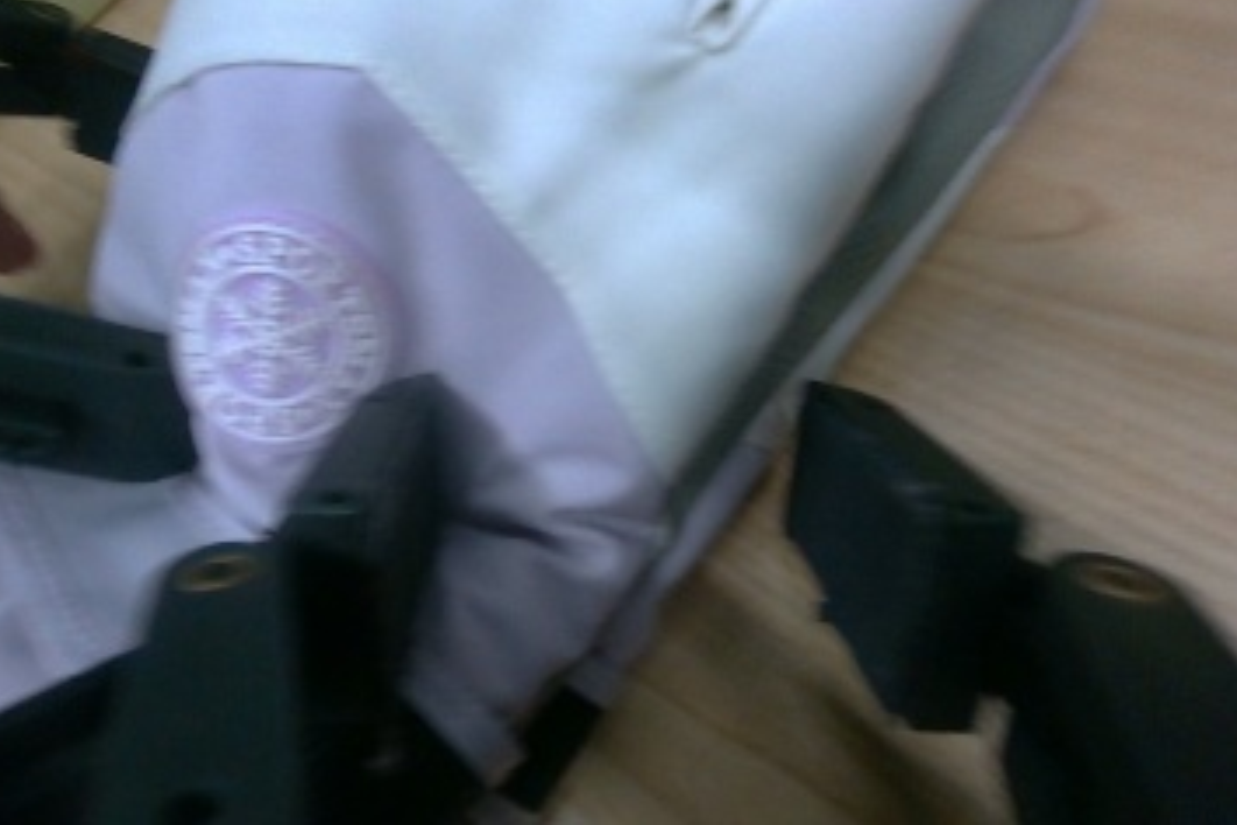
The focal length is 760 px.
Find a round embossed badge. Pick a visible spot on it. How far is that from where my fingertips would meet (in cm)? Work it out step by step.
Where the fingertips would meet: pixel (600, 449), depth ≈ 11.2 cm
Round embossed badge: pixel (260, 288), depth ≈ 8.7 cm
Ahead = object depth - fingertip depth = 8.7 - 11.2 = -2.5 cm
Right of the fingertips ≈ -4.1 cm
Down from the fingertips ≈ -2.0 cm
Distance = sqrt(ahead^2 + right^2 + down^2) = sqrt((-2.5)^2 + (-4.1)^2 + (-2.0)^2) = 5.2 cm
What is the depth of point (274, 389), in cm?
9.0
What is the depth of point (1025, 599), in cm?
6.7
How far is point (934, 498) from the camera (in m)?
0.066
